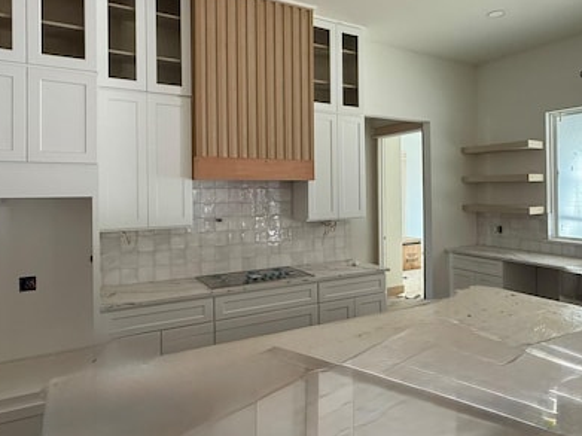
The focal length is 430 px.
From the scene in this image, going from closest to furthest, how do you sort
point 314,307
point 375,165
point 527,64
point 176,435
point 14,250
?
point 176,435, point 14,250, point 314,307, point 527,64, point 375,165

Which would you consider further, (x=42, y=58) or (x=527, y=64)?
(x=527, y=64)

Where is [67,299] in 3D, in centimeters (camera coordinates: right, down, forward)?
(-141, 50, 287)

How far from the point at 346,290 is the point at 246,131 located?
1.44 meters

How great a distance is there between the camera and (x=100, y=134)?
268 centimetres

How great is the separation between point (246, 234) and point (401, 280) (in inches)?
110

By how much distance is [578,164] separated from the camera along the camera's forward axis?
3.90m

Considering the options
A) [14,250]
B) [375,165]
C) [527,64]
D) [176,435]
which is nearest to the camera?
[176,435]

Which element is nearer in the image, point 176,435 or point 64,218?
point 176,435

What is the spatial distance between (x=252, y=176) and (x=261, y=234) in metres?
0.65

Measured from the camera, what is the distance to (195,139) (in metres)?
2.92

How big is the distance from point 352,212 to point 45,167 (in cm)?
228

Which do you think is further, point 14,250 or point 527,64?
point 527,64

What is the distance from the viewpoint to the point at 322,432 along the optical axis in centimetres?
113

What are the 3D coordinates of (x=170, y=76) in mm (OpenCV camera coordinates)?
(-815, -969, 2871)

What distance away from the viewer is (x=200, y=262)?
3.33 metres

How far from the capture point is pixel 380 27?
3.57m

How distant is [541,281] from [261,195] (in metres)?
2.89

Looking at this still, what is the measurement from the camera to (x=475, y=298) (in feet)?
7.73

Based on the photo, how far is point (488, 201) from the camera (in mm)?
4624

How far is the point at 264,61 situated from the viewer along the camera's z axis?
3081mm

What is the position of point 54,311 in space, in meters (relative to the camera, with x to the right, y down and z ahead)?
(-1.48, 0.57, 2.84)

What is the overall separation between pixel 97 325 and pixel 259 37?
215 cm
